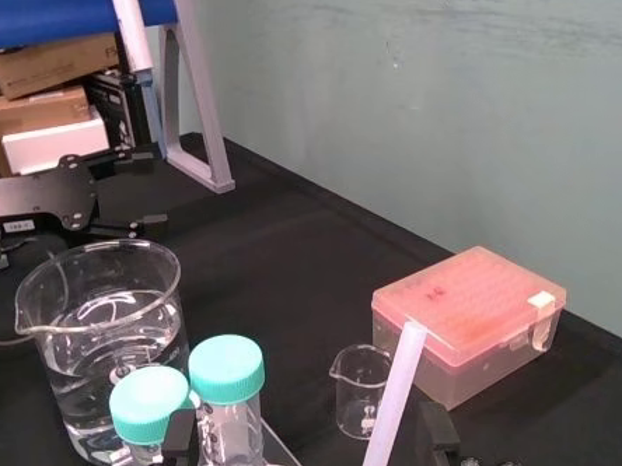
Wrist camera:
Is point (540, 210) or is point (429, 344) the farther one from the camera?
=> point (540, 210)
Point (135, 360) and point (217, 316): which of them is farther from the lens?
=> point (217, 316)
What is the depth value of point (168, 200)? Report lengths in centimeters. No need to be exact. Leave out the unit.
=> 69
